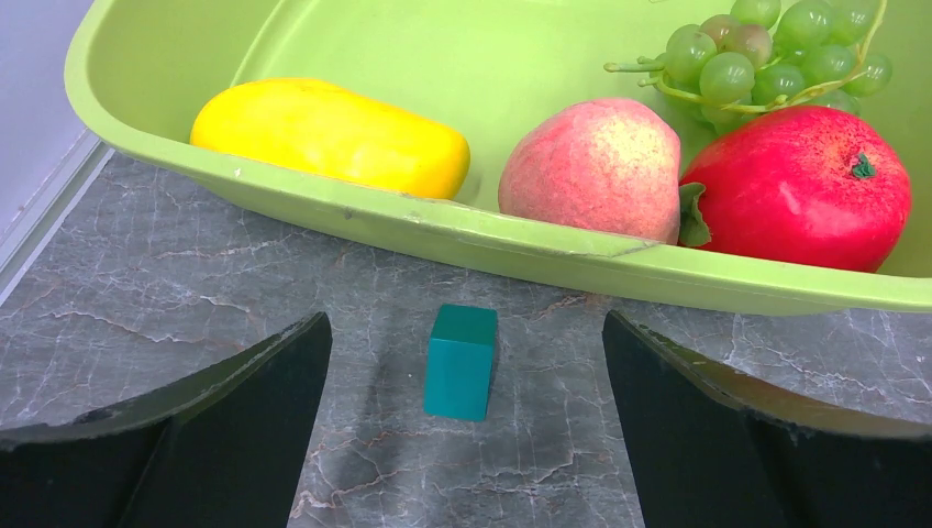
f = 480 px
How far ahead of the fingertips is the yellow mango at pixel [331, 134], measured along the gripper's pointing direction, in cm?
8 cm from the fingertips.

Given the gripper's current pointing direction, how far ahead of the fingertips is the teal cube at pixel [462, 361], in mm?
About 8 mm along the axis.

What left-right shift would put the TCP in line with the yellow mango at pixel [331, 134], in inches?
About 2 in left, I think.

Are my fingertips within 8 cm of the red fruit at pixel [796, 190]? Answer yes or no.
no

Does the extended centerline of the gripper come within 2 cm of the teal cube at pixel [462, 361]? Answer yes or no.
no

